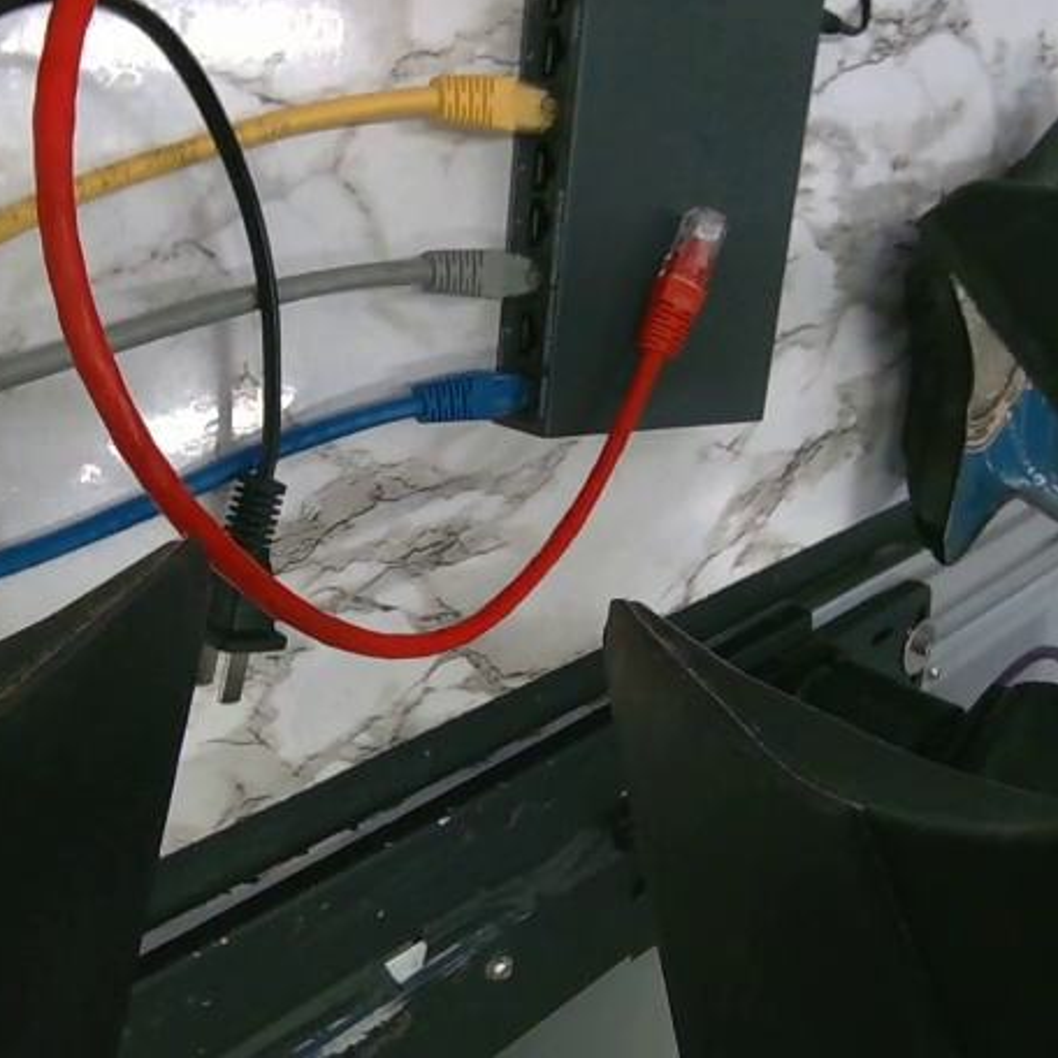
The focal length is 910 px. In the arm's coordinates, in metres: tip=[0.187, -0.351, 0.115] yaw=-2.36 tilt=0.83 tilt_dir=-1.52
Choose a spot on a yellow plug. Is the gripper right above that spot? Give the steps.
Yellow plug: pixel (499, 105)
Where the gripper would land: (182, 500)
Gap right in the image ≈ 0.084 m
Gap up in the image ≈ 0.094 m
Image right, in the arm's axes = (cos(yaw), sin(yaw)) = (cos(-2.36), sin(-2.36)) = (-0.710, -0.704)
Image up, in the arm's axes = (-sin(yaw), cos(yaw)) = (0.704, -0.710)
Move = gap right × image right + gap up × image up = 0.084 × (-0.710, -0.704) + 0.094 × (0.704, -0.710) = (0.007, -0.126) m
New position = tip + move = (0.187, -0.351) + (0.007, -0.126) = (0.194, -0.477) m
Length of the move = √(0.007² + (-0.126)²) = 0.126 m
Lined up (within 0.02 m)? 0.126 ≥ 0.02, so no
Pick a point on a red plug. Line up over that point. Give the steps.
Red plug: pixel (678, 293)
Where the gripper would land: (182, 500)
Gap right in the image ≈ 0.137 m
Gap up in the image ≈ 0.046 m
Image right, in the arm's axes = (cos(yaw), sin(yaw)) = (cos(-2.36), sin(-2.36)) = (-0.710, -0.704)
Image up, in the arm's axes = (-sin(yaw), cos(yaw)) = (0.704, -0.710)
Move = gap right × image right + gap up × image up = 0.137 × (-0.710, -0.704) + 0.046 × (0.704, -0.710) = (-0.065, -0.129) m
New position = tip + move = (0.187, -0.351) + (-0.065, -0.129) = (0.122, -0.480) m
Length of the move = √((-0.065)² + (-0.129)²) = 0.144 m
Lined up before moving (within 0.02 m)? 0.144 ≥ 0.02, so no
